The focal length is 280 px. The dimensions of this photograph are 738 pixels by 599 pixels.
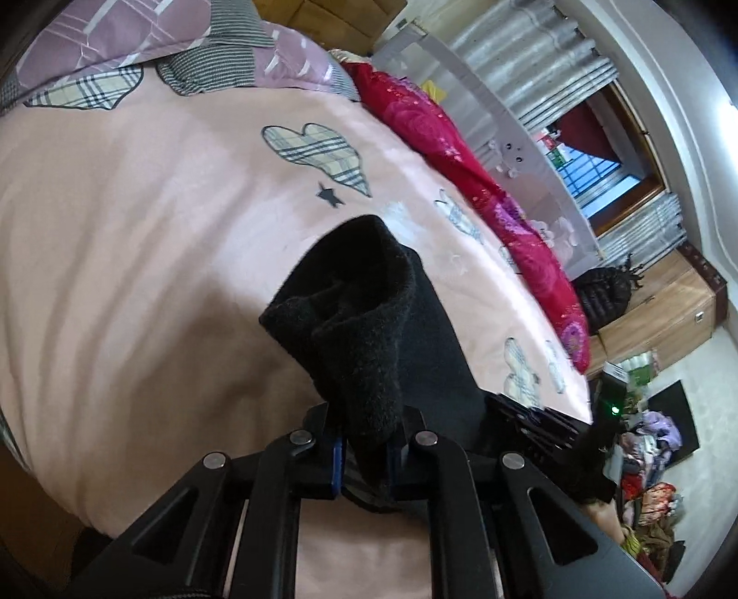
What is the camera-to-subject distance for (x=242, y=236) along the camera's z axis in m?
0.231

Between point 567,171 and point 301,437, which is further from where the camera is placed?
point 567,171

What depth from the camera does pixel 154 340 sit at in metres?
0.145

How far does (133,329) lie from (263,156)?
0.270m

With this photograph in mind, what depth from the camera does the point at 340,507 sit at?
0.574ft

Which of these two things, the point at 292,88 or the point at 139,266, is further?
the point at 292,88

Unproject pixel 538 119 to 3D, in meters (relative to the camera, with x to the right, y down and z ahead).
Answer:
(1.366, -1.477, 1.522)

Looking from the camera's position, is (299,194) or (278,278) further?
(299,194)

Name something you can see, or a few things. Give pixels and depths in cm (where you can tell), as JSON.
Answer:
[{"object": "pink bed cover", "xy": [139, 231], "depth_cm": 16.0}, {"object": "black pants", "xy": [369, 323]}]

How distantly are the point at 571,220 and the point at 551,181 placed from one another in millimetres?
292

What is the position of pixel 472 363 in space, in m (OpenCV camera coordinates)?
(0.166, 0.082, 0.407)

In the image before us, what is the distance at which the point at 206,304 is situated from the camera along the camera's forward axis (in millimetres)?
182

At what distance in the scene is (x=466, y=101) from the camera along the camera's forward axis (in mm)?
1247

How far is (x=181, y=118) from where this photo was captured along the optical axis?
9.21 inches

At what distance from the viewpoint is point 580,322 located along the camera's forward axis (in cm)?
100.0

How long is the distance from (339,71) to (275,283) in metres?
0.729

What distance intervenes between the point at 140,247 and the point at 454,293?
45.1cm

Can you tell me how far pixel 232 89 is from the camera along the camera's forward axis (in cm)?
33.2
